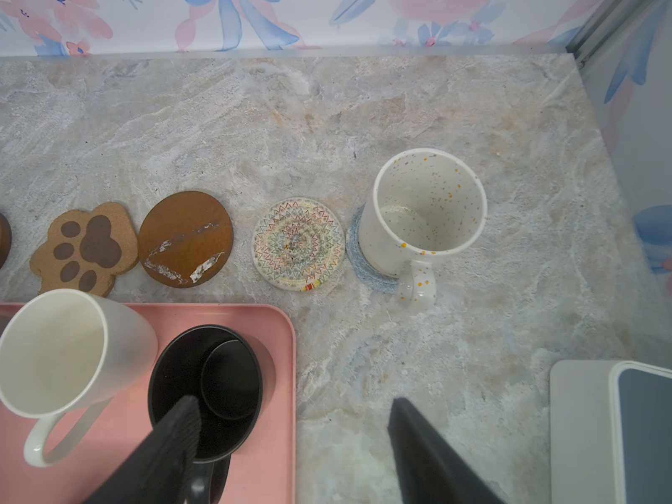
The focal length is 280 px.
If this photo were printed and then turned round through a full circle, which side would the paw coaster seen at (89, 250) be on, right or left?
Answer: left
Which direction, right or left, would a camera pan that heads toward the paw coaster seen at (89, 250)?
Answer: left
